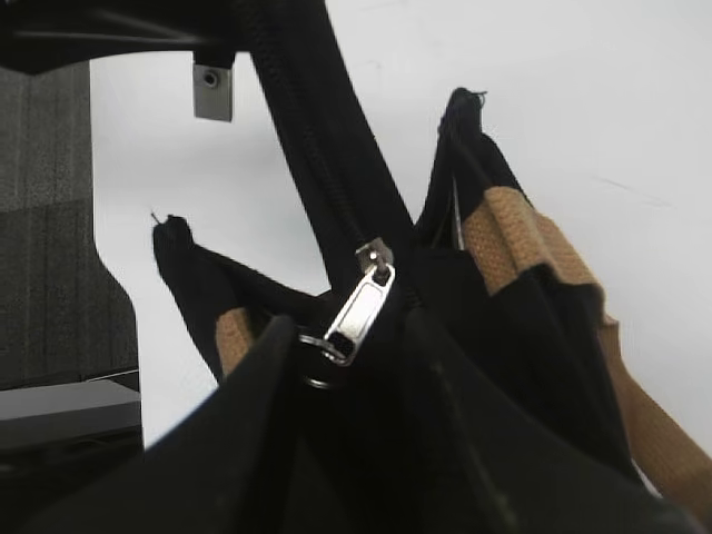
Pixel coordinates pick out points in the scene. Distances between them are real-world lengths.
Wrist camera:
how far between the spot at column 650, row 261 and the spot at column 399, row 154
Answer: 16.7 cm
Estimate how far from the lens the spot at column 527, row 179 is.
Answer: 35.4 cm
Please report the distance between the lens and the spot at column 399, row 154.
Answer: 36.6 cm
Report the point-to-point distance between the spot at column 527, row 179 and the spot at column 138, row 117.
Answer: 27.6 cm
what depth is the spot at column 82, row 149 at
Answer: 118.2 cm
